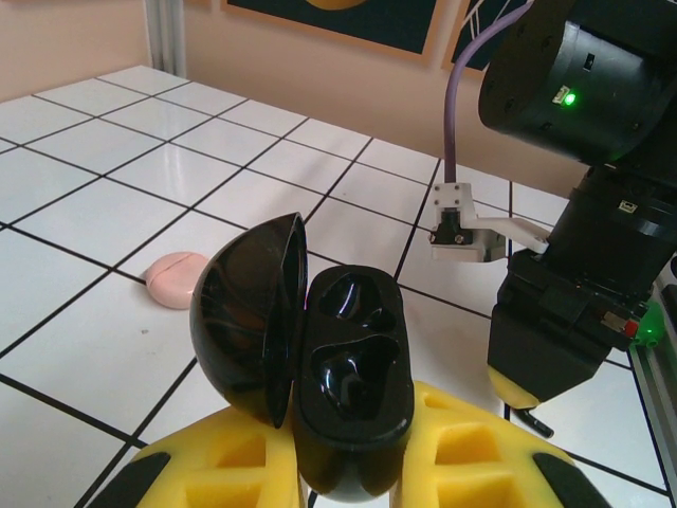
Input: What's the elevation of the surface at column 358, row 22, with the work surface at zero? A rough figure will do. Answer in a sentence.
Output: Measured up from the work surface, the surface at column 358, row 22 is at 0.13 m.
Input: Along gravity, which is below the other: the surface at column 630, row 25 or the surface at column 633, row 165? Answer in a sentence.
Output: The one that's lower is the surface at column 633, row 165.
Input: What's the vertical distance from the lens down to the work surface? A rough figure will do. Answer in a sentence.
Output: The lens's height over the work surface is 0.23 m.
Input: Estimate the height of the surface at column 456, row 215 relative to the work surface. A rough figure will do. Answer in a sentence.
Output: Measured up from the work surface, the surface at column 456, row 215 is at 0.10 m.
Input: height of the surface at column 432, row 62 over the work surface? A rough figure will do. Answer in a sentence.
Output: Relative to the work surface, the height of the surface at column 432, row 62 is 0.10 m.
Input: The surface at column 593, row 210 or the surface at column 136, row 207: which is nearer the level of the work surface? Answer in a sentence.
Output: Of the surface at column 593, row 210 and the surface at column 136, row 207, the surface at column 136, row 207 is lower.
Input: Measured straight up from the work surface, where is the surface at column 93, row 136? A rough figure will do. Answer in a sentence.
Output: Measured up from the work surface, the surface at column 93, row 136 is at 0.00 m.
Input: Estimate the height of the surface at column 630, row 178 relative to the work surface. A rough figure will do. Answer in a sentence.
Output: The surface at column 630, row 178 is 0.16 m above the work surface.
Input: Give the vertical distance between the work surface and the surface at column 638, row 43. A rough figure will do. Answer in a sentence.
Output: Measured up from the work surface, the surface at column 638, row 43 is at 0.22 m.
